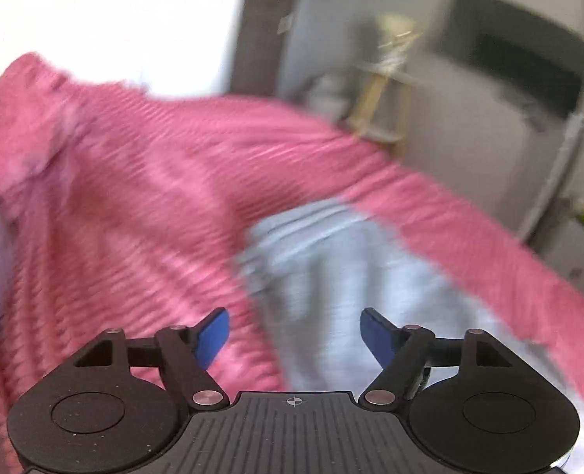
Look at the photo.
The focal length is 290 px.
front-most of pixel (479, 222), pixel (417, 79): pixel (479, 222)
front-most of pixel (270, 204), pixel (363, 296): pixel (363, 296)
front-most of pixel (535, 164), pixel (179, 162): pixel (179, 162)
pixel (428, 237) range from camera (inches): 16.4
